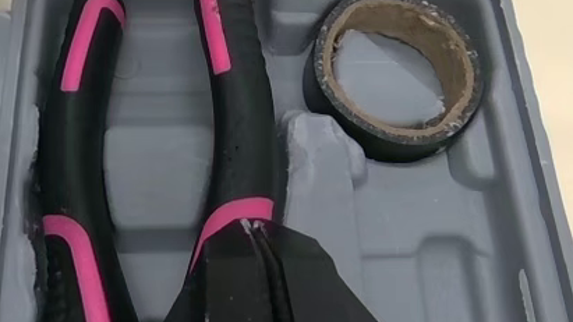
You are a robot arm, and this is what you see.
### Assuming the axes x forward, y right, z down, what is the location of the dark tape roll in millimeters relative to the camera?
(134, 48, -44)

